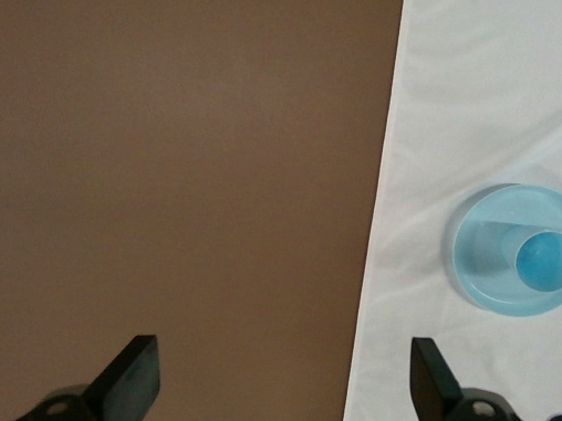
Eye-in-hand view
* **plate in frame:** yes
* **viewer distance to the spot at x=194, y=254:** 0.650 m
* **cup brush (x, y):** not visible
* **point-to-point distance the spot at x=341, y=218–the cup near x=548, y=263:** 0.271 m
